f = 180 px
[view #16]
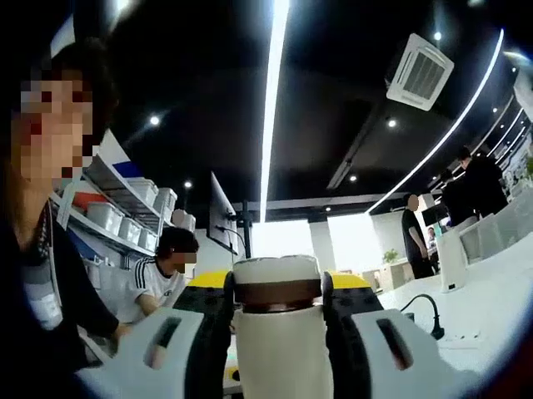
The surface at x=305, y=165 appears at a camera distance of 3.3 m.
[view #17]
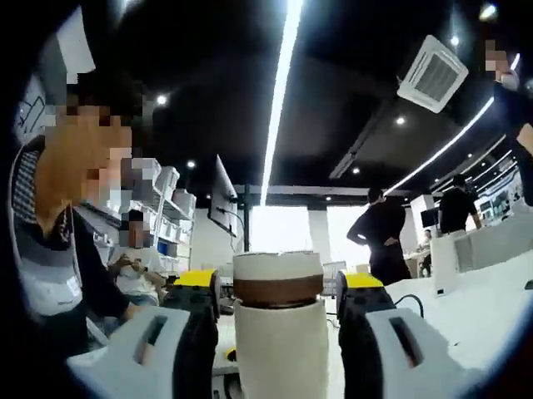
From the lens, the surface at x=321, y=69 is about 1.7 m away.
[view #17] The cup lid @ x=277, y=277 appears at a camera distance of 0.1 m.
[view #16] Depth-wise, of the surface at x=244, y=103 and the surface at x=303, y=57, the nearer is the surface at x=303, y=57.
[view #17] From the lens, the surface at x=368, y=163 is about 3.4 m away.
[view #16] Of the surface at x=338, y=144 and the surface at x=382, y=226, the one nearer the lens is the surface at x=338, y=144.
